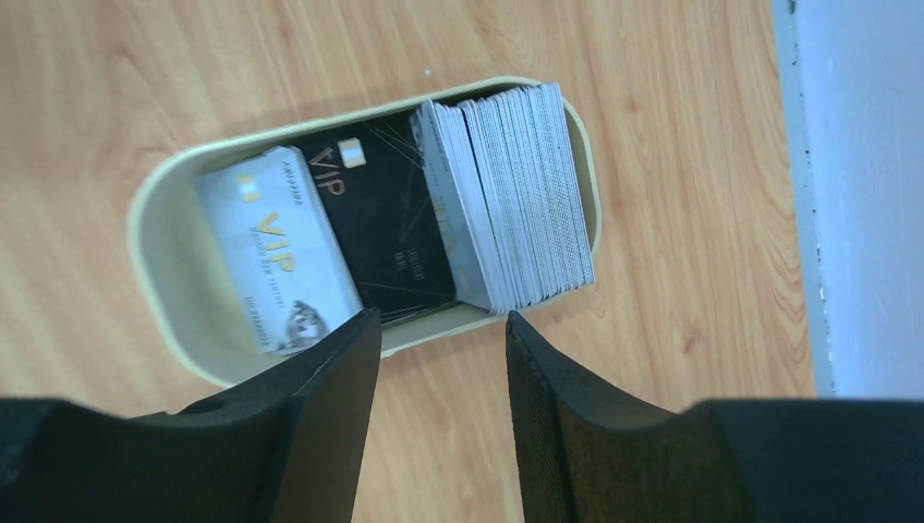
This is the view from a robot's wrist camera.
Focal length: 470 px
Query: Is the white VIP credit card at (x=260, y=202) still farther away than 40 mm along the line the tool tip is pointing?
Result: yes
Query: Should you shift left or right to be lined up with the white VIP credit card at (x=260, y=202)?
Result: That's left.
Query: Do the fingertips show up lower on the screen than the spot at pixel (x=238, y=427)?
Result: No.
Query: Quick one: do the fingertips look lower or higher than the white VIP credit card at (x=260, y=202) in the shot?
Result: The fingertips are lower in the shot.
